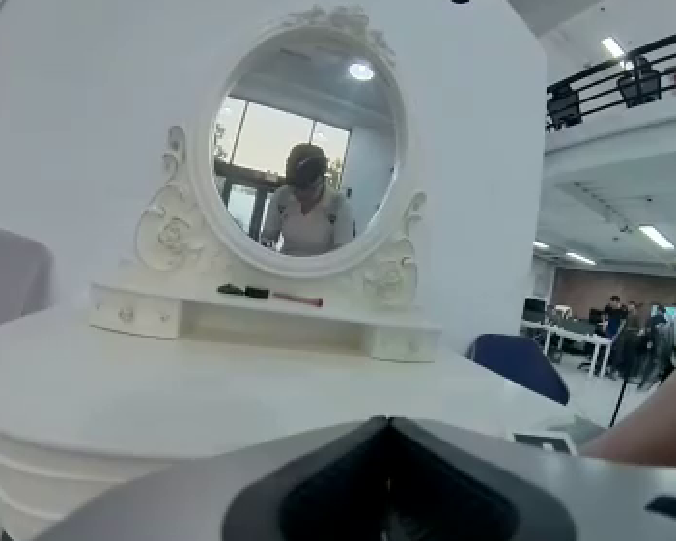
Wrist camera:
Looking at this photo, what's the depth of the dressing table at (226, 406)? Roughly is fine. Tell me briefly.
It's about 13 in away.
Is the spot at (230, 397) nearer than 9 in to the camera or not? True or false?
false
I'd like to know which is nearer the camera: the spot at (213, 371) or the spot at (528, 142). Tell me briefly.
the spot at (213, 371)
